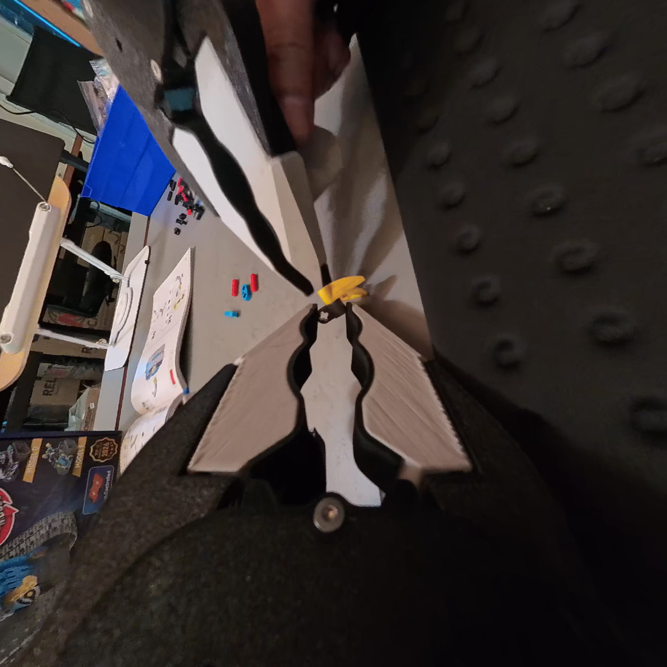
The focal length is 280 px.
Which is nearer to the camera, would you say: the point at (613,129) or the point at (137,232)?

point at (613,129)

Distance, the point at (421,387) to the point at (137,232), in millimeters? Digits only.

747

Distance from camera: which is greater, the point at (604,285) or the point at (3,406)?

point at (3,406)

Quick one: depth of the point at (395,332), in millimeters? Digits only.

137

